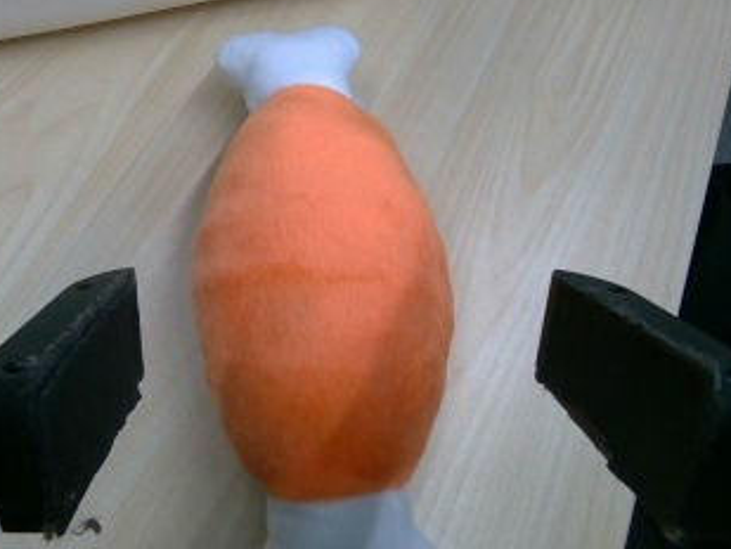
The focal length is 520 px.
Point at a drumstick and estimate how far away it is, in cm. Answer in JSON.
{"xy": [322, 289], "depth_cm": 13.1}
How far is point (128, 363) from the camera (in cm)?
8.9
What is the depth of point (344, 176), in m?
0.144
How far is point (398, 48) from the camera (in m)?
0.227
